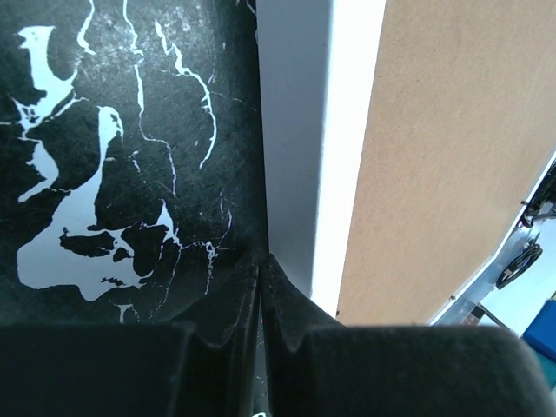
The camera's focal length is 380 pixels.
**Need depth of the surface at (113, 155) from the camera. Use centimeters.**
8.7 centimeters.

**quick check: the surface at (372, 142) or the surface at (341, 297) closer to cam?**
The surface at (372, 142).

**Guess how far the surface at (16, 103) is from the lens. Use centimeters.**
6.9 centimeters.

**Range to the surface at (309, 343) in centimeters?**
3.8 centimeters.

**Report the depth value at the surface at (380, 319). Use centimeters.**
25.5 centimeters.

**How much distance separates the camera from the surface at (241, 344) in centimeters?**
8.2 centimeters.

**How far apart are the surface at (241, 344) and the surface at (16, 103) in real space, point to point in centimeters?**
6.6 centimeters.

